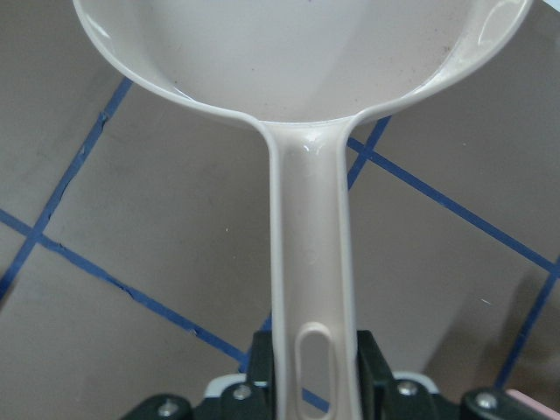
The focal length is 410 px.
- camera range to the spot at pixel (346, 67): 23 cm
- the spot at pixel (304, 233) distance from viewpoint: 16 cm
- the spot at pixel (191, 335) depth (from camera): 39 cm
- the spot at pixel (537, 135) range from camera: 40 cm
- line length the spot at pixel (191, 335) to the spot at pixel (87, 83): 26 cm
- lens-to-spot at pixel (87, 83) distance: 39 cm
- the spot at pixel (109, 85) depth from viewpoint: 39 cm
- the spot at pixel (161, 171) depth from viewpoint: 39 cm
